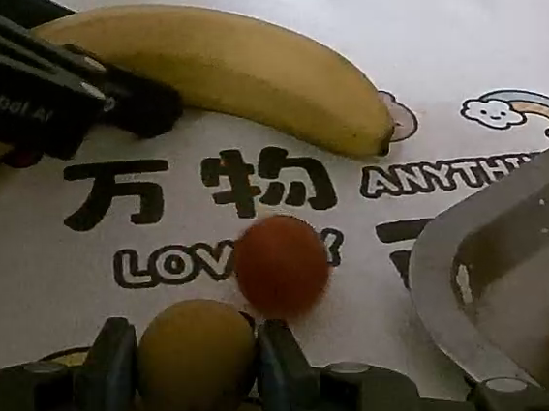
### If I tell you to grab whichever is farther right in the image, which do you take, the cherry tomato at [283, 268] or the small round yellow-brown fruit at [195, 361]?
the cherry tomato

### If this photo were rotated 90 degrees counterclockwise, would the cherry tomato at [283, 268] be above or below the small round yellow-brown fruit at [195, 361]?
above

### Swinging the camera to the left, is the metal tray at [500, 232] lost from view earlier or later than the middle of the current shot?
earlier

### Which way should the metal tray at [500, 232] slide to reach the nearer side edge of the photo, right or left?
right

### A laser rangefinder at the camera fires one pulse that strikes both the cherry tomato at [283, 268] and the small round yellow-brown fruit at [195, 361]. Does the reflection off the cherry tomato at [283, 268] come back later?
yes

